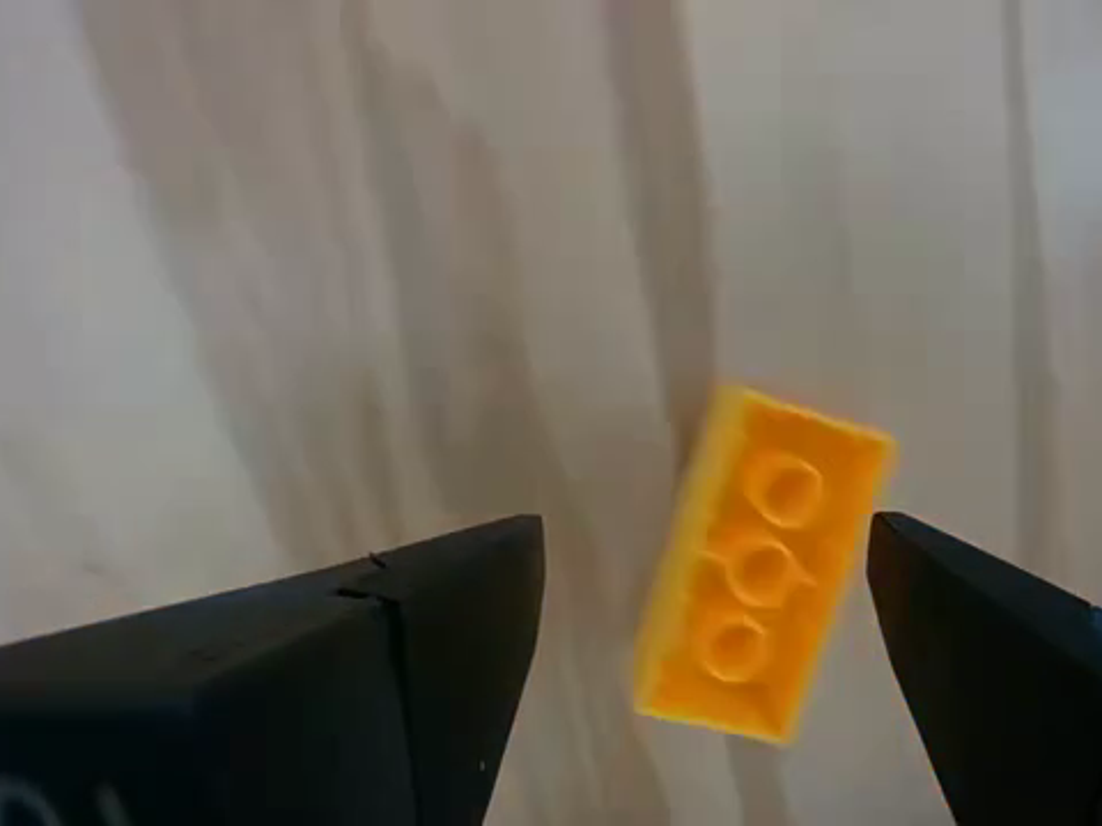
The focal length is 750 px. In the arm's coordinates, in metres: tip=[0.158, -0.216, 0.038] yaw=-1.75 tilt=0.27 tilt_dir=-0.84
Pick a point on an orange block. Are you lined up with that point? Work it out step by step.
Orange block: at (761, 563)
Spot straight below the gripper: (653, 482)
Gap right in the image ≈ 0.015 m
Gap up in the image ≈ -0.011 m
Image right, in the arm's axes = (cos(yaw), sin(yaw)) = (cos(-1.75), sin(-1.75)) = (-0.178, -0.984)
Image up, in the arm's axes = (-sin(yaw), cos(yaw)) = (0.984, -0.178)
Move = gap right × image right + gap up × image up = 0.015 × (-0.178, -0.984) + (-0.011) × (0.984, -0.178) = (-0.013, -0.013) m
Target = tip + move = (0.158, -0.216) + (-0.013, -0.013) = (0.145, -0.229) m
Distance to move = √((-0.013)² + (-0.013)²) = 0.018 m
Lined up (within 0.02 m)? 0.018 < 0.02, so yes
